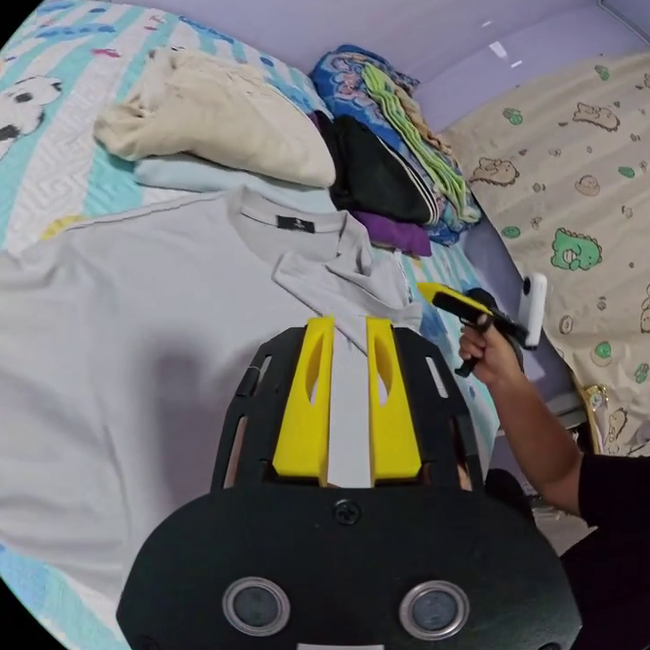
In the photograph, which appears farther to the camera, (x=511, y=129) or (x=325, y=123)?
(x=511, y=129)

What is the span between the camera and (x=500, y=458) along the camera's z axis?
1258mm

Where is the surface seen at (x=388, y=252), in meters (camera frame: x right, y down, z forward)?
(0.167, -0.194, 0.639)

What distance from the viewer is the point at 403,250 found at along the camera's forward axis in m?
0.693

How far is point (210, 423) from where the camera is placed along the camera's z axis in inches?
8.35

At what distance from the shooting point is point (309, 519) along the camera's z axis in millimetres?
47

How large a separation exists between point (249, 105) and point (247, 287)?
0.299 meters

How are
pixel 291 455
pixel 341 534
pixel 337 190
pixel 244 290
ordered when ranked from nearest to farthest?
pixel 341 534
pixel 291 455
pixel 244 290
pixel 337 190

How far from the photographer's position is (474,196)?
3.854 ft

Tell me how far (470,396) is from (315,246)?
24.81 inches

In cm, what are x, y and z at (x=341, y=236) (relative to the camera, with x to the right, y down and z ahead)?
(3.2, -17.9, 48.8)

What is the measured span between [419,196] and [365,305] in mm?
466

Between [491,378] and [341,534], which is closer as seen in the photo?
[341,534]

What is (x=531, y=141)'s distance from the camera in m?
0.851

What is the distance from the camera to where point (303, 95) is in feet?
2.642

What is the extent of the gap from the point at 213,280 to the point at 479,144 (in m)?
1.656

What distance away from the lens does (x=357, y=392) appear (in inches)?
13.98

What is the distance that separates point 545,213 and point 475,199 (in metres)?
0.422

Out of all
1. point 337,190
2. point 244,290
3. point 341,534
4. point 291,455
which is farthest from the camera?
point 337,190

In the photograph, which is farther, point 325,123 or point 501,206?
point 501,206

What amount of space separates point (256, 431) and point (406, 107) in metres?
1.502

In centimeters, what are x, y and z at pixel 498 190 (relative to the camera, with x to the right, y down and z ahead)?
(94.2, -74.9, 105.3)

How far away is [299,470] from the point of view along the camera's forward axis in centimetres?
6.4
